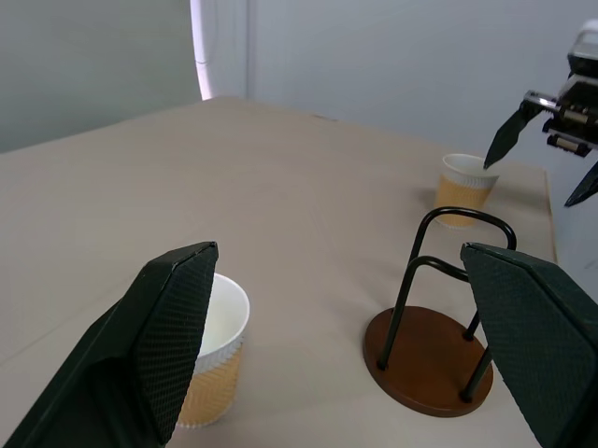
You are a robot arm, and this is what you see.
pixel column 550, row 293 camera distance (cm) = 7
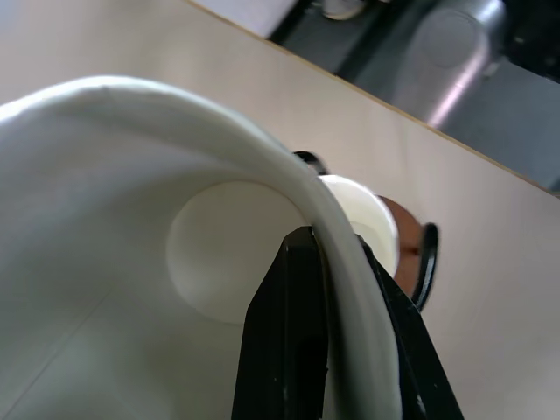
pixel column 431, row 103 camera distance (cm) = 40
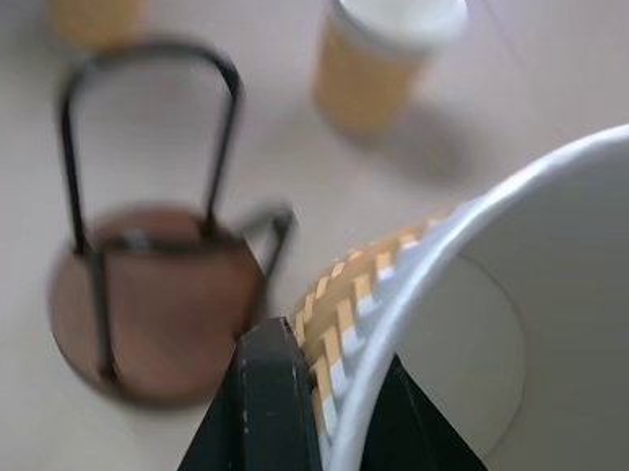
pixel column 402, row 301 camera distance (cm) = 6
